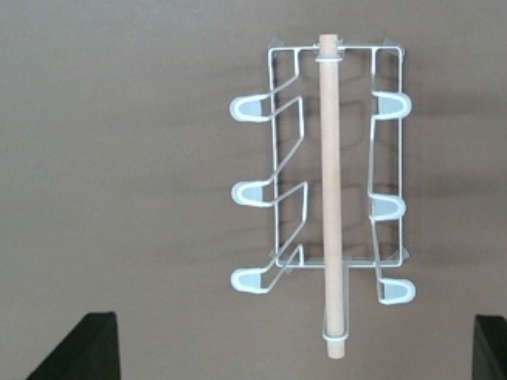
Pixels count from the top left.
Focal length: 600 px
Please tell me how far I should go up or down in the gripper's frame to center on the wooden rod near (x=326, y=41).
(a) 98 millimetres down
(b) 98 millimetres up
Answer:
b
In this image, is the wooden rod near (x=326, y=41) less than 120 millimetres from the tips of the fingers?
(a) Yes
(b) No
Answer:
b
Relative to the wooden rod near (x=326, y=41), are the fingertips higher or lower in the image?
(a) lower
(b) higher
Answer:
a
